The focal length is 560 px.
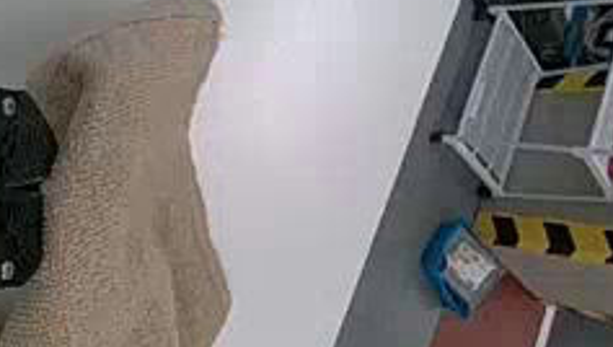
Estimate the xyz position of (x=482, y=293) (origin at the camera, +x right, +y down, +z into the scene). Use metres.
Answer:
(0.593, 0.411, 1.971)

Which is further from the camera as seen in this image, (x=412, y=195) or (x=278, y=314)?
(x=412, y=195)

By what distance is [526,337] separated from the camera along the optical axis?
2.599m

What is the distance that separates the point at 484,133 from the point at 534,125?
29.7 cm

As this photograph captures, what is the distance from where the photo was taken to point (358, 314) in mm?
1743

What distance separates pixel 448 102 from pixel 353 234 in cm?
167.1

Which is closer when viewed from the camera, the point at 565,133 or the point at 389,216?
the point at 389,216

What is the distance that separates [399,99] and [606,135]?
4.854 feet

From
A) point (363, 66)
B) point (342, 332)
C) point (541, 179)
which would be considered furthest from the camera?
point (541, 179)

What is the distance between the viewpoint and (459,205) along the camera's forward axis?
2.113 meters

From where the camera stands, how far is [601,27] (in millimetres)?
2298

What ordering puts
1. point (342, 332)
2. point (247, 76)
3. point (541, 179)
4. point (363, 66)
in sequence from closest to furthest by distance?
1. point (247, 76)
2. point (363, 66)
3. point (342, 332)
4. point (541, 179)

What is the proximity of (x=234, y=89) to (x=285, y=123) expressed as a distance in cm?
4.8

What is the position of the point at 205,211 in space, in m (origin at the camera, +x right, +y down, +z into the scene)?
(-0.063, 0.023, 0.342)

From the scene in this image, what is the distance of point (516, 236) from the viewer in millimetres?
2076

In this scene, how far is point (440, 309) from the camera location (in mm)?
2077

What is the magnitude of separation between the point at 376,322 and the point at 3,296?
5.405 feet

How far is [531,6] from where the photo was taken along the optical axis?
2.002m

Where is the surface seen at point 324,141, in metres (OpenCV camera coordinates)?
(0.012, -0.023, 0.409)

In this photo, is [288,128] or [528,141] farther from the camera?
[528,141]

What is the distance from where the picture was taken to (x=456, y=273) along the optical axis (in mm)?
1945

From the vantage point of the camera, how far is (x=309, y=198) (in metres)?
0.402

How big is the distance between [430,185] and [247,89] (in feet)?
5.512
